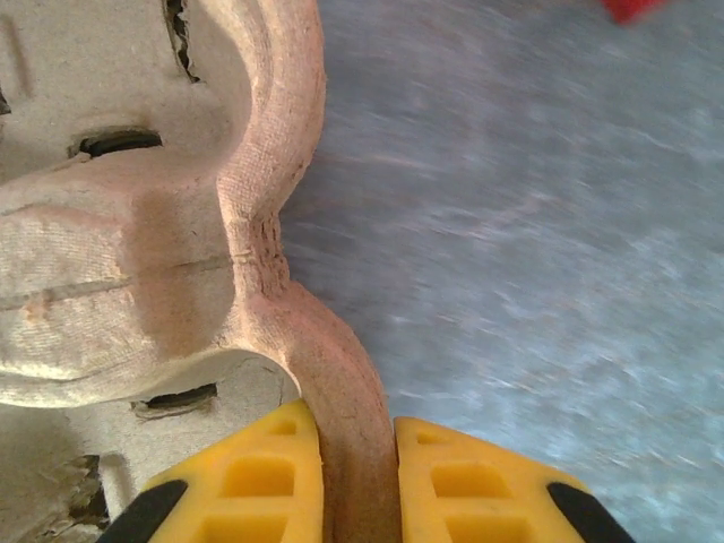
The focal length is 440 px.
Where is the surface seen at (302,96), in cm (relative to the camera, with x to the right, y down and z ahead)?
(-1.0, -2.8, 7.2)

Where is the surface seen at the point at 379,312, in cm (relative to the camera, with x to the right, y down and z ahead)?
(0.4, 1.5, 14.7)

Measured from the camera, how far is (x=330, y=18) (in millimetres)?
138

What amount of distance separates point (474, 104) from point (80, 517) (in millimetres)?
163

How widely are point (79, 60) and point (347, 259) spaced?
8.8 cm

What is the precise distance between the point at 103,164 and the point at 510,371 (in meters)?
0.13

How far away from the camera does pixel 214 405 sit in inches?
4.34

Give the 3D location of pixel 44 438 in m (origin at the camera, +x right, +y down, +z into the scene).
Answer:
(-0.077, 0.041, 0.105)

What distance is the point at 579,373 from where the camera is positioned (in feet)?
0.51

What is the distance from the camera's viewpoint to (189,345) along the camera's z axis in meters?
0.08

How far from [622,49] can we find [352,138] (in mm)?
95

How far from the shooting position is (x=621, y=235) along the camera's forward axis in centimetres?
15.1

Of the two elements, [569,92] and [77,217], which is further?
[569,92]

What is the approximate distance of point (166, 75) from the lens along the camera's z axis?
10.7 cm

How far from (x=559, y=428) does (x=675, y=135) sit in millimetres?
108

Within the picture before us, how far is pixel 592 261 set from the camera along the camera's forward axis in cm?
15.1

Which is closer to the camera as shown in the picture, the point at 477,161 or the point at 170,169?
the point at 170,169

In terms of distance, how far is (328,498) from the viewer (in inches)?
2.85

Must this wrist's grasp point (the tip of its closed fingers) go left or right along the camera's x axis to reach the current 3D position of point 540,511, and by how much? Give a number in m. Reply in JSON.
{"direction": "right", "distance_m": 0.022}

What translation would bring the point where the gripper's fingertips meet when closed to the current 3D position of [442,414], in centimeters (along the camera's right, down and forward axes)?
(2.6, 1.5, 5.8)

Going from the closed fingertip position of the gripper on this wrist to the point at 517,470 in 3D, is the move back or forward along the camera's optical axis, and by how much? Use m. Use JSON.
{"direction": "back", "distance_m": 0.026}

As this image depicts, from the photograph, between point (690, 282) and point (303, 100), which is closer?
point (303, 100)

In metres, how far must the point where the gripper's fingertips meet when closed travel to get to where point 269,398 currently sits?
0.03

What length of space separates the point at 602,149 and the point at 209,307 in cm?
13.6

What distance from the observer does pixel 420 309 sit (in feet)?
0.49
